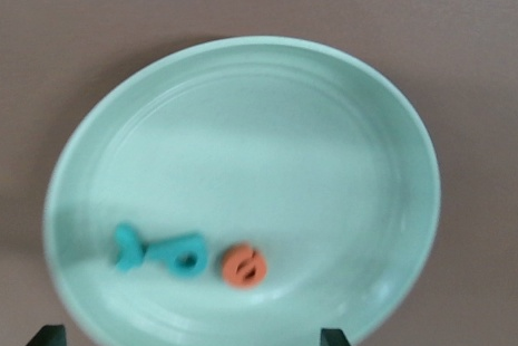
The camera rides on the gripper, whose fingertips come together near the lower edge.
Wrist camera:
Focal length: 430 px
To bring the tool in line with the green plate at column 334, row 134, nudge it right.
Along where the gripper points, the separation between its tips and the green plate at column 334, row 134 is 6.4cm.
